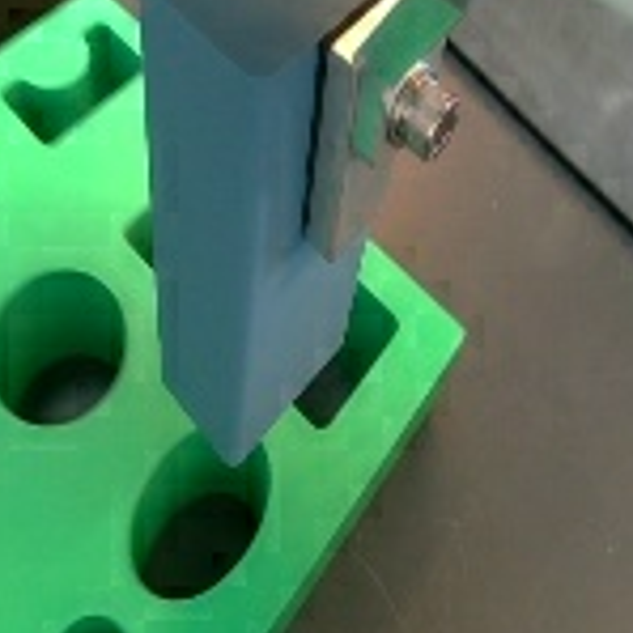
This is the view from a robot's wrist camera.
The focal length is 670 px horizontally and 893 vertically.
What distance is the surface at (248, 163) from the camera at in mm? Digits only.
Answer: 123
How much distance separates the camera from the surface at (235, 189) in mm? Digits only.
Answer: 128
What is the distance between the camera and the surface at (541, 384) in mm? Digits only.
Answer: 331
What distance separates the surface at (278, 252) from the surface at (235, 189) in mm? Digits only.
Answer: 18
